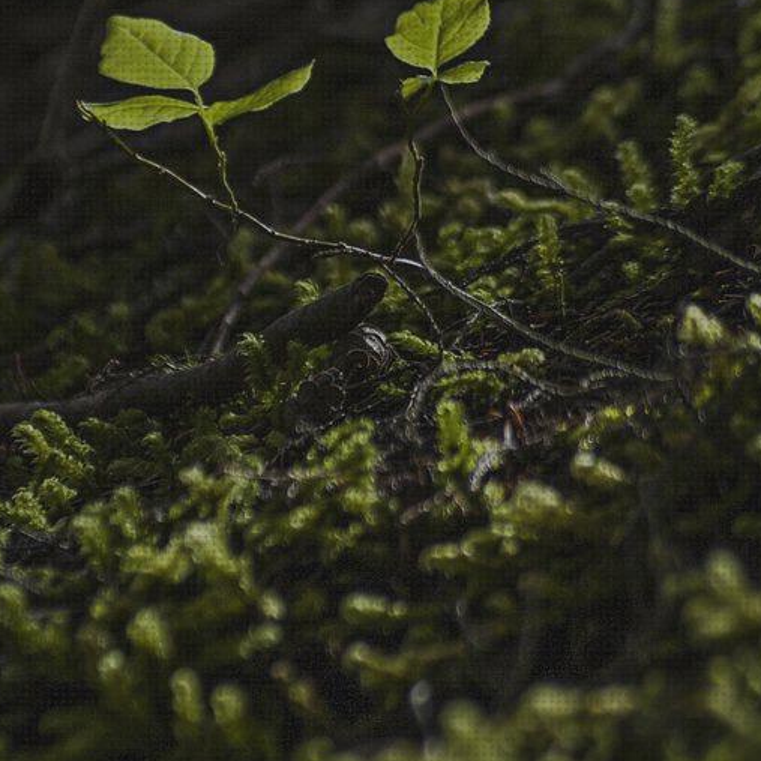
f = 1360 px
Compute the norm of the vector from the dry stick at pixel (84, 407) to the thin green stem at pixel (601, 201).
12.6 cm
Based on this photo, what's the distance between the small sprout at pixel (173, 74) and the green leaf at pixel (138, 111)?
1.1 cm
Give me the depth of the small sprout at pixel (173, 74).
29.4 cm
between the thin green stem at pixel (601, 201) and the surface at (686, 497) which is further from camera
the thin green stem at pixel (601, 201)
